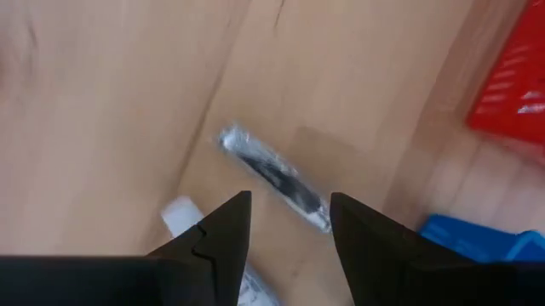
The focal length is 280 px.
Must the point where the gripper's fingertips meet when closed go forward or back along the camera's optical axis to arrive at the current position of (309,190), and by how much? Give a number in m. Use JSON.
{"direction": "forward", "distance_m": 0.044}

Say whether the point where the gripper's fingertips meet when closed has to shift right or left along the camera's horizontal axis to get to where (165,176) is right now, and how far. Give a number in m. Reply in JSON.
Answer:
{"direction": "left", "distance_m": 0.063}

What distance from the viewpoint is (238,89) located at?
0.452ft

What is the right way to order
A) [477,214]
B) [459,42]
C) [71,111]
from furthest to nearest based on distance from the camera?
[477,214] > [459,42] > [71,111]

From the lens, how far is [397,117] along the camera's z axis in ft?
0.520

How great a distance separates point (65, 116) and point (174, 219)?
68mm

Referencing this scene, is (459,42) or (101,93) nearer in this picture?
(101,93)

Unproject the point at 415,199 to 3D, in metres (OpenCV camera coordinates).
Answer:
(0.090, 0.027, 0.172)

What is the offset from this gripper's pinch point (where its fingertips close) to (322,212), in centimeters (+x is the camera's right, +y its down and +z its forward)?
(1.9, 1.4, 4.7)

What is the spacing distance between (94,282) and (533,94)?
17.9 cm

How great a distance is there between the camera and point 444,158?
0.170 meters

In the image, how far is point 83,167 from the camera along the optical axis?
0.429 ft

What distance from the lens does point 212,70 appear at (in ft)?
0.439

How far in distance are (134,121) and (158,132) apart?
0.46 inches

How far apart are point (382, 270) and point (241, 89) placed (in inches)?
4.02

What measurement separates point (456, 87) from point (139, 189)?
0.609ft

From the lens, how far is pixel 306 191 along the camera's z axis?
15.2 cm

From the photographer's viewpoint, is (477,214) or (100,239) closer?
(100,239)

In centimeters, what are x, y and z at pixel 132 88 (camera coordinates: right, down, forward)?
(-6.4, -3.1, 12.8)

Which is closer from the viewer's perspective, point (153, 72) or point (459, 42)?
point (153, 72)

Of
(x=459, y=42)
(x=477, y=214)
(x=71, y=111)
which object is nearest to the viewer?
(x=71, y=111)

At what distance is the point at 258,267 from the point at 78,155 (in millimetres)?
110

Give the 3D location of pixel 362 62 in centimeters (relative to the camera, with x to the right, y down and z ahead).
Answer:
(4.9, -5.0, 14.8)

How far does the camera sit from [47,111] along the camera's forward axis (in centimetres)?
12.3

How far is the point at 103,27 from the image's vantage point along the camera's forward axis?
121 mm

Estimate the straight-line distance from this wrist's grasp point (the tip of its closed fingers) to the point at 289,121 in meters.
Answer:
0.052

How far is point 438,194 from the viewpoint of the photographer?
0.175 metres
